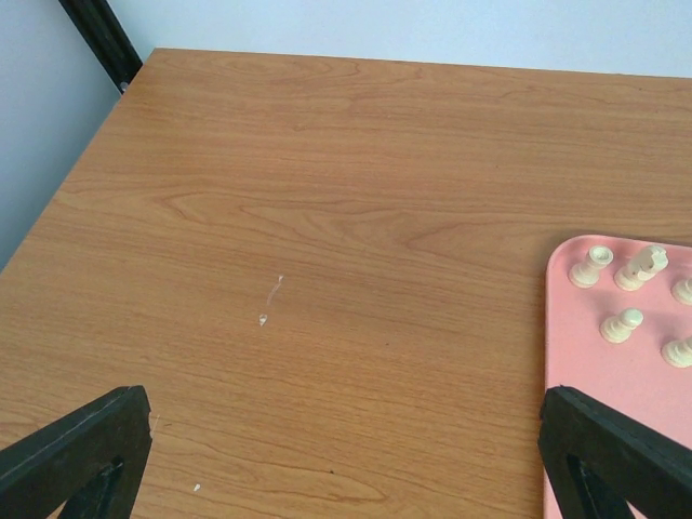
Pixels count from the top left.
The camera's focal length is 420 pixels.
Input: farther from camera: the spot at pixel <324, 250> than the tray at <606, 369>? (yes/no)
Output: Yes
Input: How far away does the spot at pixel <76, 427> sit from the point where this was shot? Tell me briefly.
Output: About 7.1 cm from the camera.
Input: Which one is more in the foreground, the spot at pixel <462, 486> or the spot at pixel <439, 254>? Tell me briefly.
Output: Looks like the spot at pixel <462, 486>.
